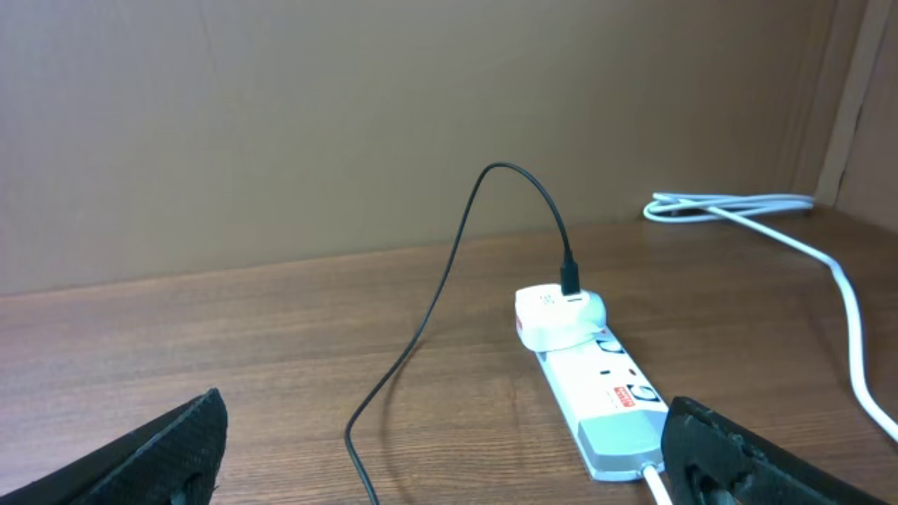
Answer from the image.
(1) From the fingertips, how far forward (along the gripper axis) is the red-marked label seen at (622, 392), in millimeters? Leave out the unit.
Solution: 172
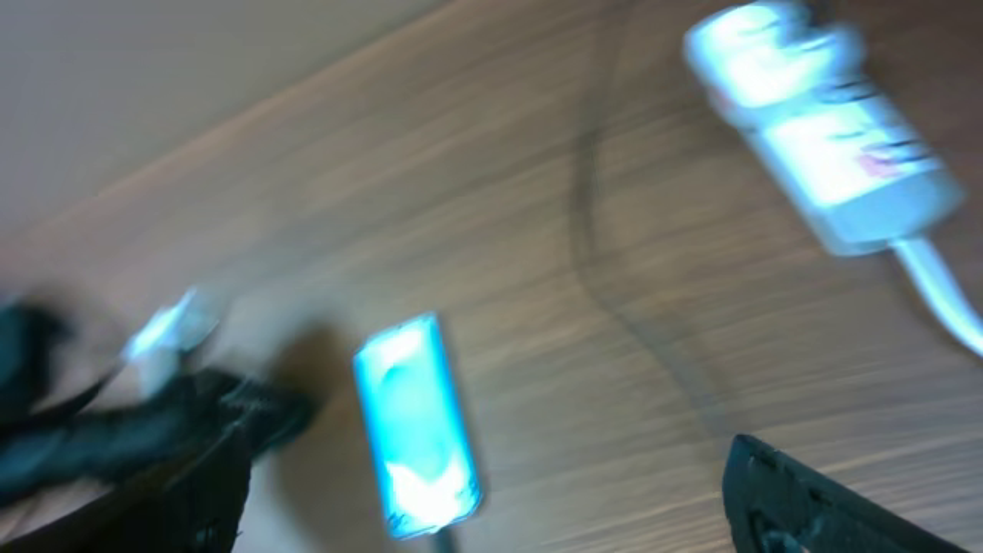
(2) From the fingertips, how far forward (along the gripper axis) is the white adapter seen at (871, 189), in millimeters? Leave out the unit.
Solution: 229
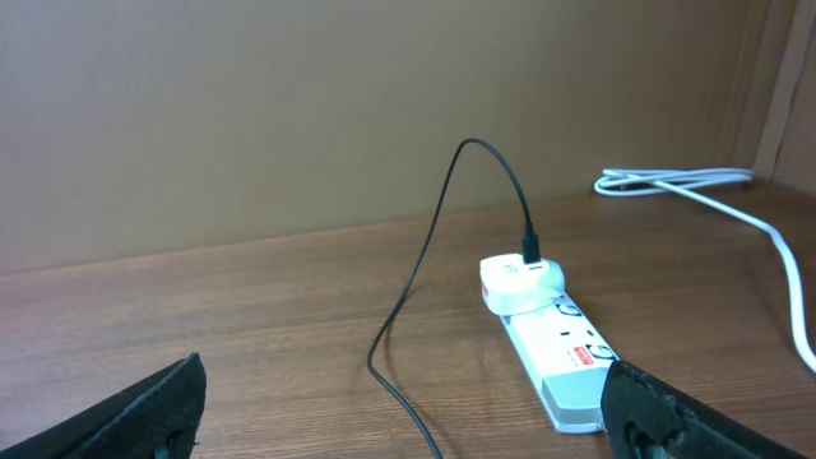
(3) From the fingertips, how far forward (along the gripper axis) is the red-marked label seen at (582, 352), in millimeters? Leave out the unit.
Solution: 170
